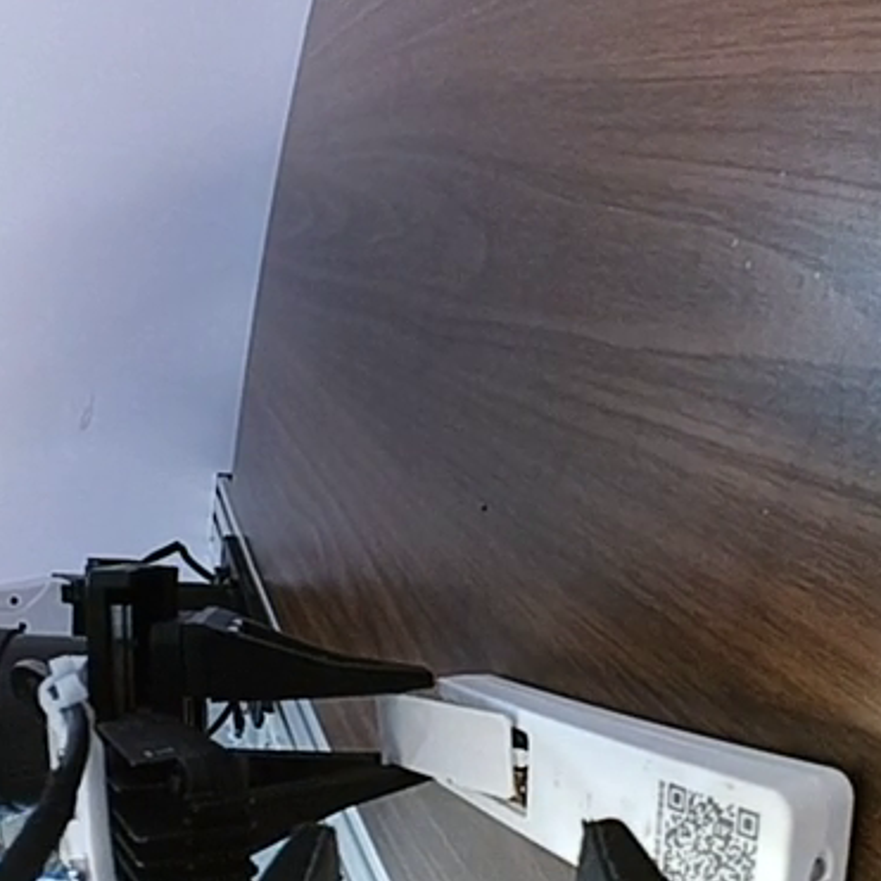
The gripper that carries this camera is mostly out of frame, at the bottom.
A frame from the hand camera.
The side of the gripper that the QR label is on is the right.
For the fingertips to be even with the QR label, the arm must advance 2.8 centimetres.
